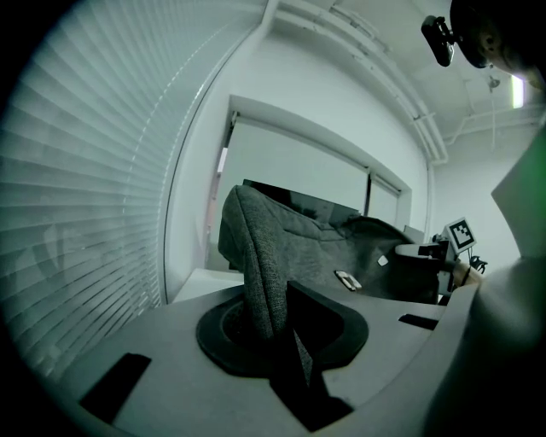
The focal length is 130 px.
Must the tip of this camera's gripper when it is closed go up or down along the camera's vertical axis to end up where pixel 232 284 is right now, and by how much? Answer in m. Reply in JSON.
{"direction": "down", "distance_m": 0.260}

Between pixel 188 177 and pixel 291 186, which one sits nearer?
pixel 188 177

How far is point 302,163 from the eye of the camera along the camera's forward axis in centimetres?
89.6

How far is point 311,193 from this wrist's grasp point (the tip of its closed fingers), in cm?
90.0

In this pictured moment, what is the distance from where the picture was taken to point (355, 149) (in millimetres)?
894

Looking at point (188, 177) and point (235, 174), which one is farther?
point (235, 174)

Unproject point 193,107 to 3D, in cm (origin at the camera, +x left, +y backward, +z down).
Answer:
(28.3, -32.3, -38.3)

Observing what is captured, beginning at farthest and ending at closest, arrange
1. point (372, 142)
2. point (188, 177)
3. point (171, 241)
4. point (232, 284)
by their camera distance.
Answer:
point (372, 142) → point (232, 284) → point (188, 177) → point (171, 241)

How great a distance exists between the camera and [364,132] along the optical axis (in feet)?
2.86

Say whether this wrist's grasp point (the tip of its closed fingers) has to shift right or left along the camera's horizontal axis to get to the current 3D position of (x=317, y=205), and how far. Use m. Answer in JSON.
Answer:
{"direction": "right", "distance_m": 0.183}

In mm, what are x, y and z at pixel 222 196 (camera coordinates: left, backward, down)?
(326, -766, -131)

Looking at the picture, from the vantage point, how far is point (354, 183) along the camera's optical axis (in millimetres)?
1051

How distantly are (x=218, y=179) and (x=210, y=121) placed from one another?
356 millimetres

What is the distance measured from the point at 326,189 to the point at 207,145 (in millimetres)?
863

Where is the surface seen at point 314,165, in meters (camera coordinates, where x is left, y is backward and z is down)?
(-0.305, -0.924, -0.403)

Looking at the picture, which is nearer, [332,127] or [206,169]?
[206,169]

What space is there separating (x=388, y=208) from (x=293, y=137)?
143.5 centimetres

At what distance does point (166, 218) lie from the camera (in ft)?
1.17

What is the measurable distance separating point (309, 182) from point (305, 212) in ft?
1.55

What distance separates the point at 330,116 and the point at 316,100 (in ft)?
0.52

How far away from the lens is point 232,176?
0.78m

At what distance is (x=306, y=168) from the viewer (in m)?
0.91

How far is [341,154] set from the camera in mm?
992

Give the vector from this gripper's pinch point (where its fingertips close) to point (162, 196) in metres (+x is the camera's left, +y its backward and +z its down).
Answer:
(0.355, -0.213, -0.118)

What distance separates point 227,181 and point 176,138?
459mm

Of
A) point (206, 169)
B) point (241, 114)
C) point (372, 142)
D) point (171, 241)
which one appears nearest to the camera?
point (171, 241)

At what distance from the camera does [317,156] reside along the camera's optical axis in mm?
927
